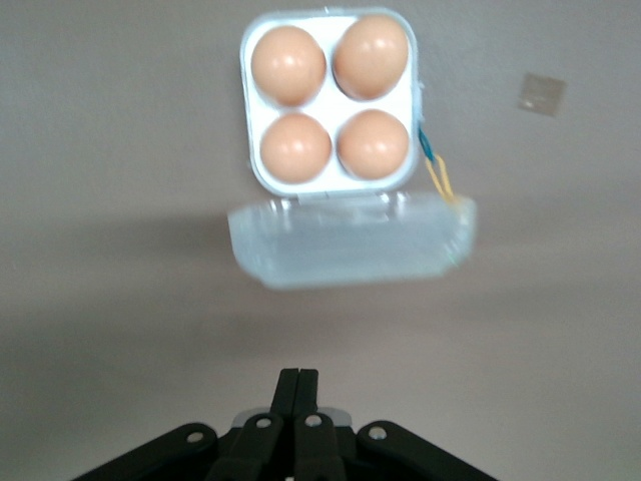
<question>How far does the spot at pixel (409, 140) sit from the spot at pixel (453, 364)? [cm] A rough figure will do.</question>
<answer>19 cm</answer>
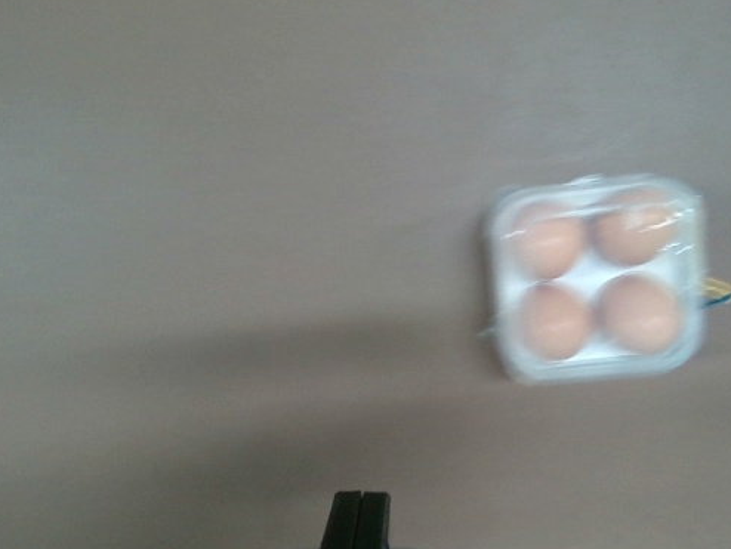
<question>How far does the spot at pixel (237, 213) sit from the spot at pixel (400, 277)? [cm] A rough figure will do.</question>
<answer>10 cm</answer>
